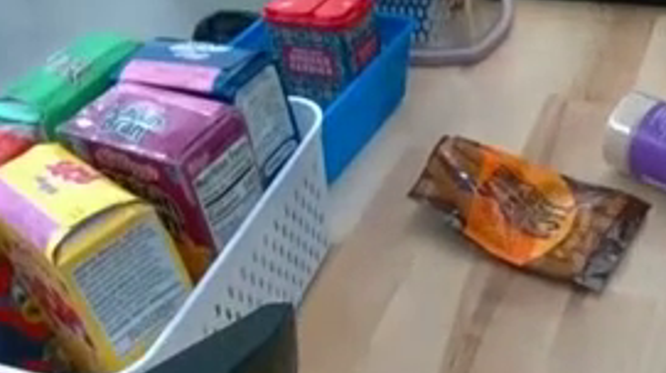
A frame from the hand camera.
- What's the depth to pixel column 652, row 111 in cm? Reply in plain English.
- Maybe 42.8 cm.
- In this picture, how far from the camera is pixel column 389, row 8 in cm? Reply in plain English.
- Estimated at 59.4 cm.
- Does pixel column 654, row 1 or pixel column 534, row 276 sit farther from the camera? Reply in plain English.
- That would be pixel column 654, row 1.
- Which one's further back, pixel column 101, row 119 or pixel column 551, row 96? Reply in plain English.
- Pixel column 551, row 96 lies farther out.
- Straight-line distance, pixel column 534, row 276 to pixel column 652, row 111 in cm? Reply in plain English.
- Straight line: 11.7 cm.
- What's the distance to pixel column 564, row 339 from the camera position in cm? Reply in plain English.
- I'd say 37.4 cm.
